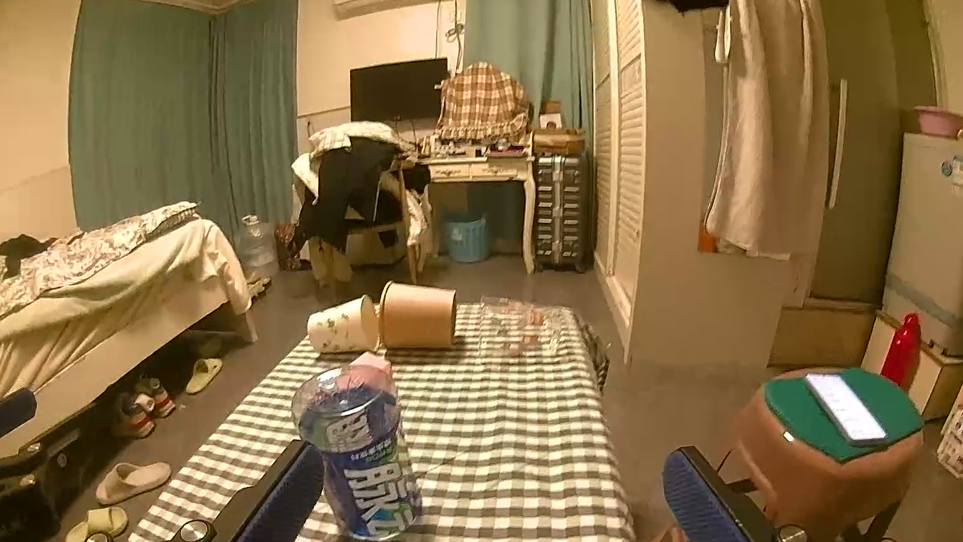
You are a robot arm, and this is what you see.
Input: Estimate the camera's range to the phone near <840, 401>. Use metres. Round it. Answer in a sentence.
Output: Along the camera's viewing axis, the phone near <840, 401> is 0.41 metres out.
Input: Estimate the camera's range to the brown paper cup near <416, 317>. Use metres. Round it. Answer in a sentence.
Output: Along the camera's viewing axis, the brown paper cup near <416, 317> is 0.49 metres out.
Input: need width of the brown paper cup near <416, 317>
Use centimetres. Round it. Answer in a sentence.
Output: The width across the brown paper cup near <416, 317> works out to 9 centimetres.
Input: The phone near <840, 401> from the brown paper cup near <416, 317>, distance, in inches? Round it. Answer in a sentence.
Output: The vector from the phone near <840, 401> to the brown paper cup near <416, 317> has a length of 23 inches.
